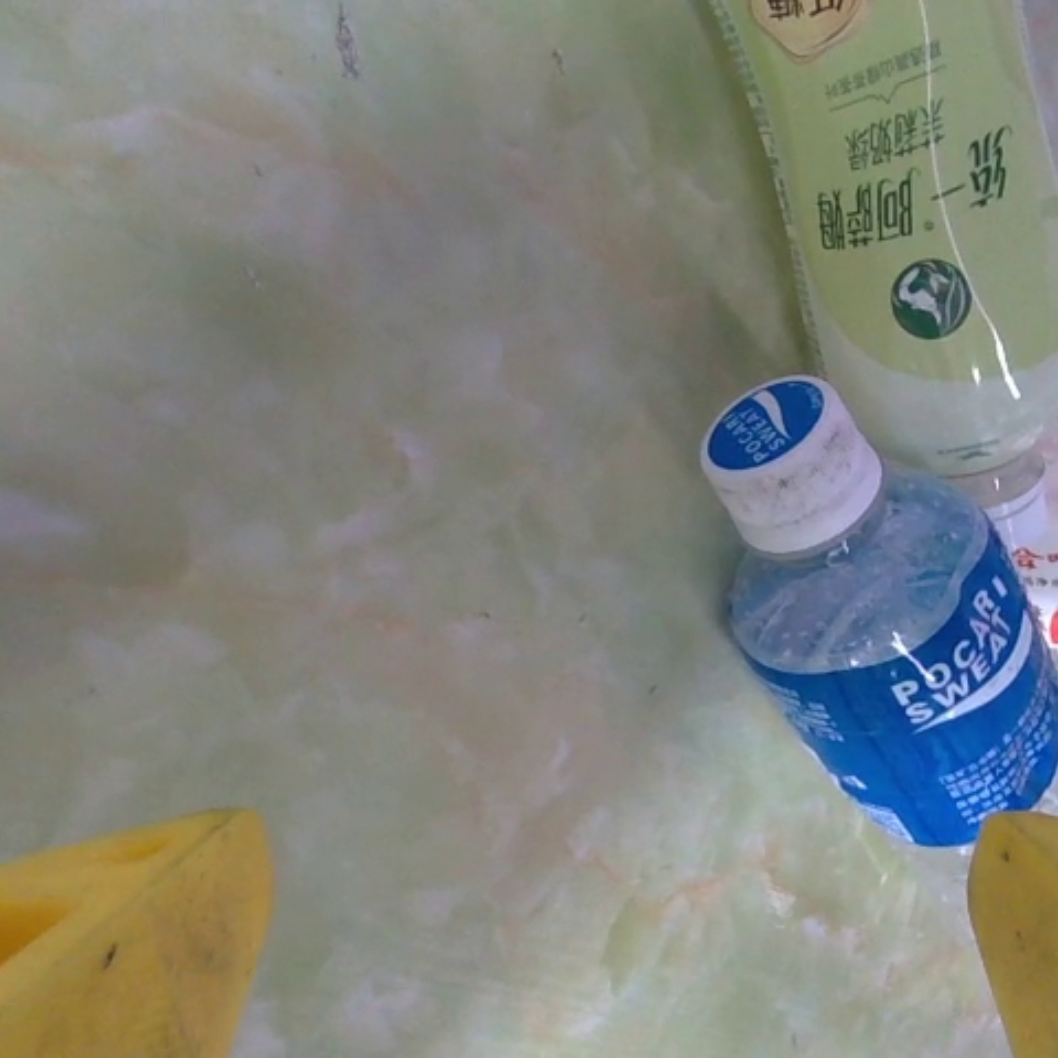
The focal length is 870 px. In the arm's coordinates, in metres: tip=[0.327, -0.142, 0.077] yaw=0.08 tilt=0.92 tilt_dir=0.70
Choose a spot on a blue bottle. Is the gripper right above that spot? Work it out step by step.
Blue bottle: pixel (889, 638)
Where the gripper would land: (335, 702)
Error right in the image: about 0.091 m
Error up in the image: about 0.007 m
Image right, in the arm's axes = (cos(yaw), sin(yaw)) = (cos(0.08), sin(0.08)) = (0.997, 0.080)
Image up, in the arm's axes = (-sin(yaw), cos(yaw)) = (-0.080, 0.997)
Move = error right * image right + error up * image up = 0.091 * (0.997, 0.080) + 0.007 * (-0.080, 0.997) = (0.090, 0.014) m
Target = tip + move = (0.327, -0.142) + (0.090, 0.014) = (0.417, -0.128) m
Distance to move = sqrt(0.090^2 + 0.014^2) = 0.091 m
Lined up (within 0.02 m)? 0.091 >= 0.02, so no
